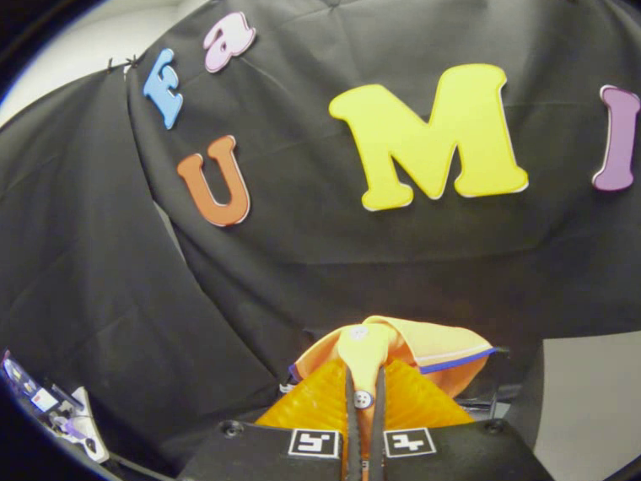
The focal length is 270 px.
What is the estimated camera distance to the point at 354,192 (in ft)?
2.020

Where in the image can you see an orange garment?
[412, 345]

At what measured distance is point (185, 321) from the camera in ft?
3.284

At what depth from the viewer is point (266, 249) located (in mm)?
861

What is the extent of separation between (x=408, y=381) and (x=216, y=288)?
112.1 cm

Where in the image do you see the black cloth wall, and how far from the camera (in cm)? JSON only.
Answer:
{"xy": [412, 261], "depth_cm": 64.6}

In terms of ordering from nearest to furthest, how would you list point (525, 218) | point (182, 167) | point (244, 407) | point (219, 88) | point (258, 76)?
point (525, 218) < point (258, 76) < point (219, 88) < point (182, 167) < point (244, 407)

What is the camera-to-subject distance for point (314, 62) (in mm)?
477

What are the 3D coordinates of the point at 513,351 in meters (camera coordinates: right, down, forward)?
(0.629, 0.435, 0.666)

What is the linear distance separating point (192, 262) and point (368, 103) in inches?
38.46

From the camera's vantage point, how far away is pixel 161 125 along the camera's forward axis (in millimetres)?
813

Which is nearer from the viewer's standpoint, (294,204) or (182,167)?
(294,204)

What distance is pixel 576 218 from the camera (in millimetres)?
400

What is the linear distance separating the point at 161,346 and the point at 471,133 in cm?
132.0

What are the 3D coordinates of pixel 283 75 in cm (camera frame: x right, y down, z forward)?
(-10.9, -44.5, 52.6)

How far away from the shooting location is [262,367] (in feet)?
3.871

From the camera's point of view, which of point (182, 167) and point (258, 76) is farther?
point (182, 167)

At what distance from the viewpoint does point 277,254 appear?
2.786 ft

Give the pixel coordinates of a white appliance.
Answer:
(90,433)

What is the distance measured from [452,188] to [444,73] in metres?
0.278
